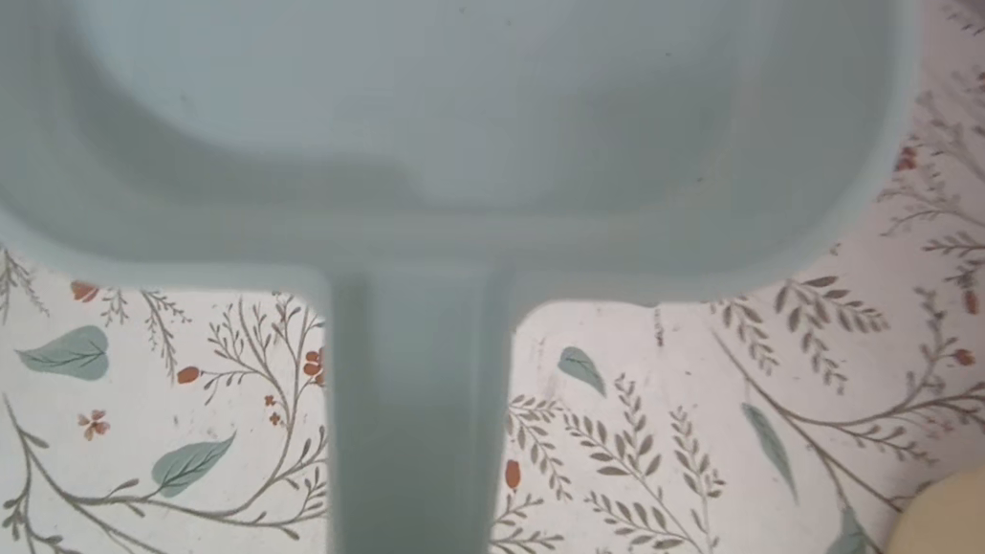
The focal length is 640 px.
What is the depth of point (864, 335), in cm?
27.5
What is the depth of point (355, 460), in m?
0.077
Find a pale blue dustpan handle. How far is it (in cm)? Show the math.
Position in the image: (420, 325)
Edge pixels: (330, 536), (489, 536)
Apparent span = 489 − 330 = 159 px
Actual span ≈ 2.0 cm
Distance from the camera = focal length × actual span / apparent span = 640 × 2.0 / 159 = 8.1 cm
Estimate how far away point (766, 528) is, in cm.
25.7
